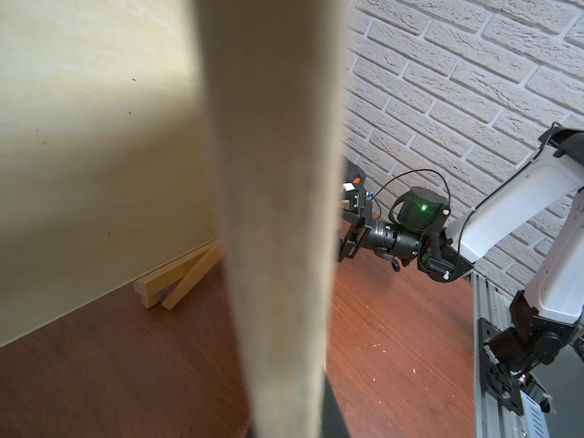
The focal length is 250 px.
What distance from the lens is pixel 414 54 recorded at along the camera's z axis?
2.133 ft

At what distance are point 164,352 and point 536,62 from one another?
0.85m

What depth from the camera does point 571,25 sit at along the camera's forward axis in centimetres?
48.2

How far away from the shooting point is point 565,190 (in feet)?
1.02

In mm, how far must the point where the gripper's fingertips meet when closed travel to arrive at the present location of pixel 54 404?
270

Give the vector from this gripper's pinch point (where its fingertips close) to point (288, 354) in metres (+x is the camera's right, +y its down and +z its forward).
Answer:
(-0.003, -0.017, -0.027)

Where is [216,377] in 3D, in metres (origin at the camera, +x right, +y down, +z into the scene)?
(-0.086, 0.170, 0.278)

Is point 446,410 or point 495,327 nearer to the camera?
point 446,410

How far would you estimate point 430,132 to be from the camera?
0.68 m

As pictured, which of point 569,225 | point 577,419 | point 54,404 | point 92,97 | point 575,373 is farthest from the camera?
point 575,373

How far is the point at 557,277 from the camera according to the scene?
0.35m

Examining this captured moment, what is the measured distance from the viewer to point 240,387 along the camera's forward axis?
28.0cm

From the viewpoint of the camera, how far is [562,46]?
19.47 inches

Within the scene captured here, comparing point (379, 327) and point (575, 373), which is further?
point (575, 373)

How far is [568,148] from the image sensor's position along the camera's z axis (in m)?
0.30

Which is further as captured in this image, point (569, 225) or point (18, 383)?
point (569, 225)

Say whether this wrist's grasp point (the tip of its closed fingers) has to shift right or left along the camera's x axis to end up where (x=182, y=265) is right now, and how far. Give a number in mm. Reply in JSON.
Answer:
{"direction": "left", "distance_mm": 139}

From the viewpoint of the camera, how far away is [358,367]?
1.143 feet

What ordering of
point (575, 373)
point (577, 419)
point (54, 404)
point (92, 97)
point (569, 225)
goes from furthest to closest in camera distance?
point (575, 373) → point (577, 419) → point (569, 225) → point (54, 404) → point (92, 97)

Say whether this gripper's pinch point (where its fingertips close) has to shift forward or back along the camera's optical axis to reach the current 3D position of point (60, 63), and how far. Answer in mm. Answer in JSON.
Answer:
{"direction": "forward", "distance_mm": 75}

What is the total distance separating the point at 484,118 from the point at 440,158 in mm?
127

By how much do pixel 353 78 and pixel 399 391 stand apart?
2.510ft

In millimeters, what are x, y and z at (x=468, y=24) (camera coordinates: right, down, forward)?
(414, -427, 572)

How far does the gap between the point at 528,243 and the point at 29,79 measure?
89.9 cm

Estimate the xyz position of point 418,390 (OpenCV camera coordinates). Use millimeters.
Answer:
(191, 241, 359)

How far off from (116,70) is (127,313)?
0.24 meters

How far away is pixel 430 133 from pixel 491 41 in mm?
211
